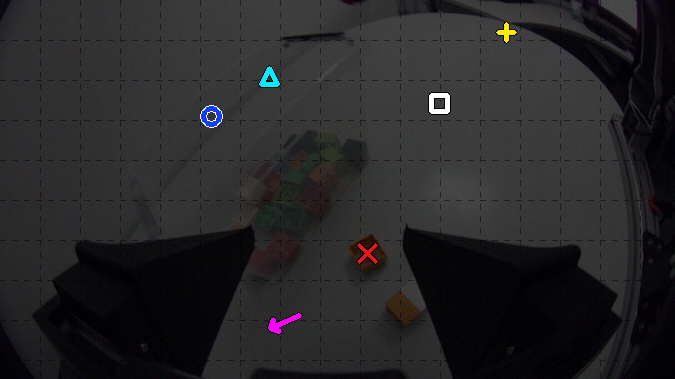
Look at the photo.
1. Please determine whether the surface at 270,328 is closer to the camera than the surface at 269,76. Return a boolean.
True
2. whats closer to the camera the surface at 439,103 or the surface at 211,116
surface at 211,116
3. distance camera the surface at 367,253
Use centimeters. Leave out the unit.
25.3
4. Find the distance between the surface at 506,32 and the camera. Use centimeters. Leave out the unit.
51.6
